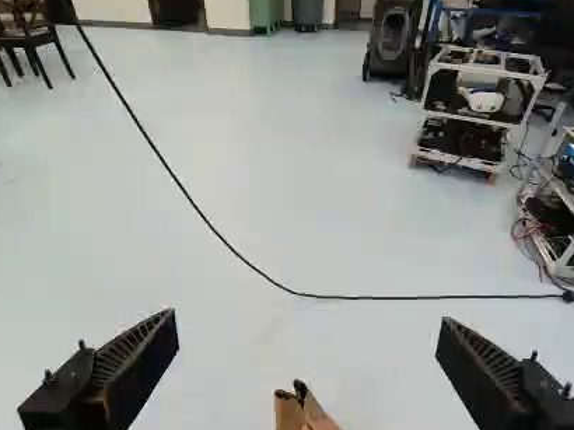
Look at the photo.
**Estimate depth: point (426,143). Use a full sentence.**
In this image, the depth of point (426,143) is roughly 206 cm.

**how far apart point (426,189) and point (345,224)
Use a full sentence.**
Between point (426,189) and point (345,224), the distance is 62 cm.

**Please identify which of point (535,35) and point (500,384) is nearest the camera. Use a full sentence.**
From the camera's viewpoint, the closer of point (535,35) and point (500,384) is point (500,384).

